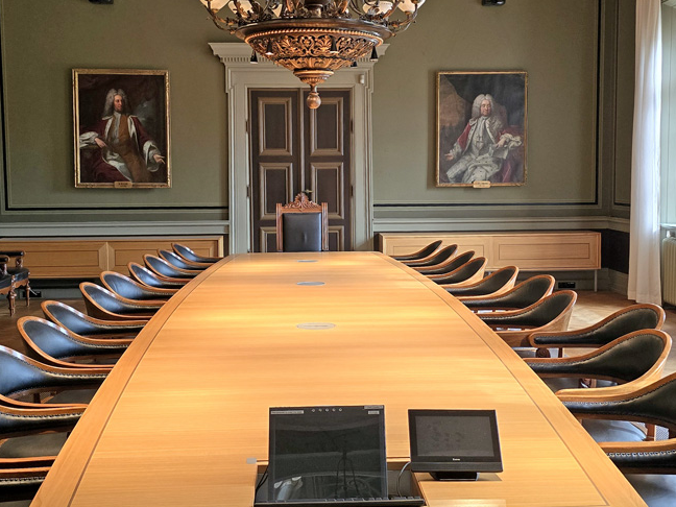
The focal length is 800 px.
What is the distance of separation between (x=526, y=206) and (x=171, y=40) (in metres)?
4.31

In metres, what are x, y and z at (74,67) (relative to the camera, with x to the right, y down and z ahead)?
(-2.81, -1.99, 8.49)

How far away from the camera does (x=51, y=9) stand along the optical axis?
27.6ft

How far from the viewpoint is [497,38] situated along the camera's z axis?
8.80 m

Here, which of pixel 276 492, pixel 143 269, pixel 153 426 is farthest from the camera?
pixel 143 269

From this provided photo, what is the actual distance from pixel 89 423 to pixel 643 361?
6.40ft

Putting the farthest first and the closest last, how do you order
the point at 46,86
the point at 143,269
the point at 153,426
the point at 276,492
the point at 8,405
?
1. the point at 46,86
2. the point at 143,269
3. the point at 8,405
4. the point at 153,426
5. the point at 276,492

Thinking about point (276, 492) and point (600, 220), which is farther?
point (600, 220)

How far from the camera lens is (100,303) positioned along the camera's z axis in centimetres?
413

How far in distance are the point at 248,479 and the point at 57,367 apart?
4.94 ft

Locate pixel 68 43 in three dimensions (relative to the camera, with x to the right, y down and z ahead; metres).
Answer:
(-2.87, -2.24, 8.47)

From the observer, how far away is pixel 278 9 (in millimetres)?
5236

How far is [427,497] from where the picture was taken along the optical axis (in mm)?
1581

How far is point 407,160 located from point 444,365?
6.50 metres

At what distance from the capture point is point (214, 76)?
8.62 m

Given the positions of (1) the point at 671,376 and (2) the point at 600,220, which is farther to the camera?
(2) the point at 600,220

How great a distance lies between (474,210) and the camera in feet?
29.5

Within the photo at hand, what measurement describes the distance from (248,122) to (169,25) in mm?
1323

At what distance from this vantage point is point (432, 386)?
91.7 inches

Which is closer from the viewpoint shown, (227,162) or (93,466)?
(93,466)

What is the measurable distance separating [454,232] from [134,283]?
16.2 ft

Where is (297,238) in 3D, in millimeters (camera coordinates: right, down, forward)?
(-339, -128, 6750)

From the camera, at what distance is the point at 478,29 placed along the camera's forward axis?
8785mm
